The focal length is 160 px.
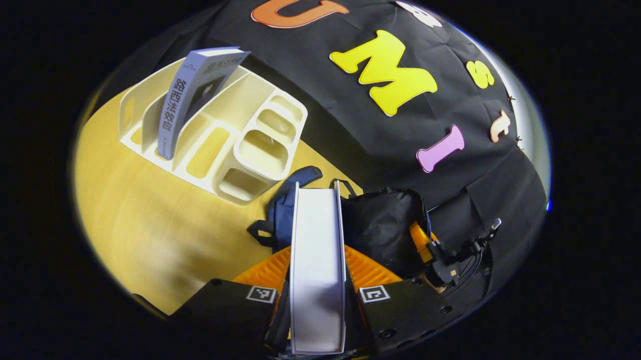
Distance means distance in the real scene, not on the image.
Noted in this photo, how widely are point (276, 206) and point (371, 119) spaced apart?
478 millimetres

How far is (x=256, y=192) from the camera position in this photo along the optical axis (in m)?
0.28

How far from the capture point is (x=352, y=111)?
0.51m

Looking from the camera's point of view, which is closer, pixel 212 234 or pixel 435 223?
pixel 212 234

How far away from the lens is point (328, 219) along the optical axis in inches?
4.93

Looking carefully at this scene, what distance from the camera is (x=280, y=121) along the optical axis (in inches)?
11.51

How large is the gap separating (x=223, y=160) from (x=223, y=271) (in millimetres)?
265

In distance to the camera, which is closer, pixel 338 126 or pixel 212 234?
pixel 212 234

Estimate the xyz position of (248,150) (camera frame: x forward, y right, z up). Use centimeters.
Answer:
(22.9, -11.2, 5.7)

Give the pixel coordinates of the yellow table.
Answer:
(140, 225)

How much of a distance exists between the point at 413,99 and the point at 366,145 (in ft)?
0.99

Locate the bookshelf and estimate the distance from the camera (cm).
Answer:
(210, 135), 30.6 cm

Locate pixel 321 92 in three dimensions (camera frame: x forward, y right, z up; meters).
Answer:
(0.463, 0.007, 0.352)

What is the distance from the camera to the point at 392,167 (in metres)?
0.68

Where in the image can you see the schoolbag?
(380, 225)

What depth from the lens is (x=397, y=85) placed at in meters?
0.42

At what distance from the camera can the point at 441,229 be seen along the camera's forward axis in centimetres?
65.7

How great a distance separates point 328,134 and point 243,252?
1.743ft

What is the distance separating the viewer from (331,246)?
0.11 meters

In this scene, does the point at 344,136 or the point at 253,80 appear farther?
the point at 344,136
